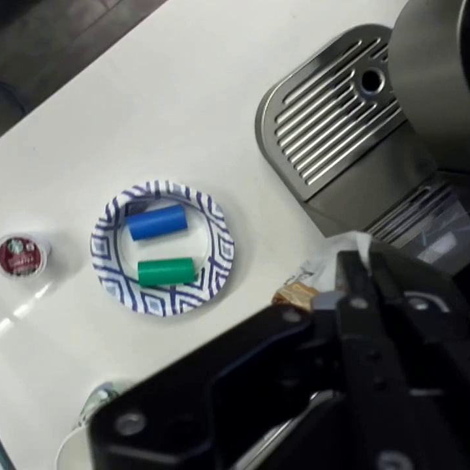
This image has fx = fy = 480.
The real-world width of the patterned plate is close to 0.146 m.
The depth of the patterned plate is 0.537 m.
